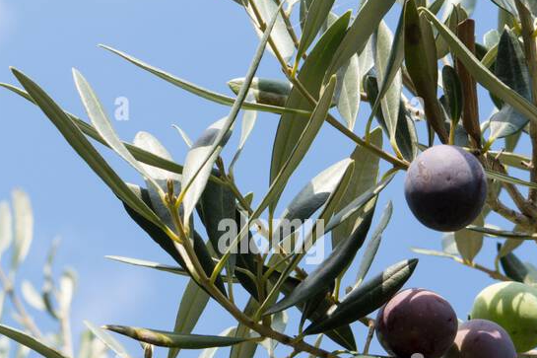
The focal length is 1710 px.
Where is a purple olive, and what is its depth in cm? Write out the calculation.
Pixel: (417, 325)
Endpoints: (376, 327), (457, 322)
Span in the image = sqrt((457 - 376)**2 + (327 - 322)**2) = 81 px
Real span ~ 2.1 cm
Depth = focal length * real span / span in the image = 1710 * 2.1 / 81 = 44.3 cm
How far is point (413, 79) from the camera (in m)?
0.461
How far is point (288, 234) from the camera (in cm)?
44.6
